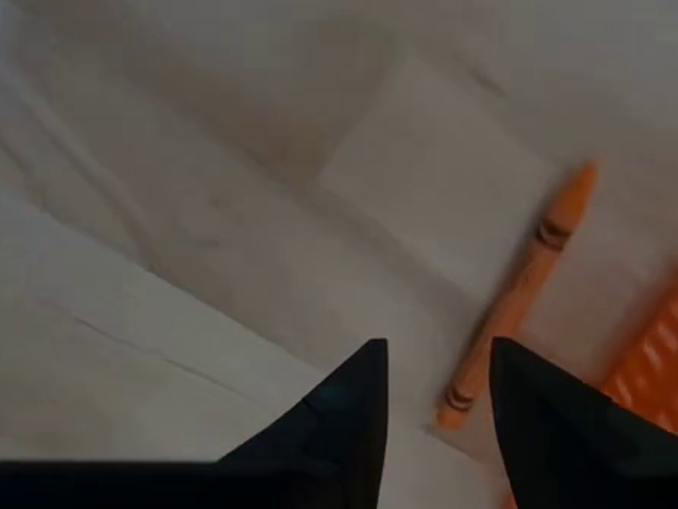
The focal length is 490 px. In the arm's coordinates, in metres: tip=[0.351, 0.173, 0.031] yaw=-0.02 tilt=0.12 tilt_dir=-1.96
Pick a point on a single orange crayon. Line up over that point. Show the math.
Single orange crayon: pixel (518, 296)
Where the gripper would land: (435, 275)
Error right in the picture: about 0.024 m
Error up in the picture: about -0.006 m
Picture right, in the arm's axes = (cos(yaw), sin(yaw)) = (cos(-0.02), sin(-0.02)) = (1.000, -0.020)
Picture up, in the arm's axes = (-sin(yaw), cos(yaw)) = (0.020, 1.000)
Move = error right * picture right + error up * picture up = 0.024 * (1.000, -0.020) + (-0.006) * (0.020, 1.000) = (0.024, -0.006) m
Target = tip + move = (0.351, 0.173) + (0.024, -0.006) = (0.375, 0.167) m
Distance to move = sqrt(0.024^2 + (-0.006)^2) = 0.025 m
Lined up already (within 0.02 m)? 0.025 >= 0.02, so no
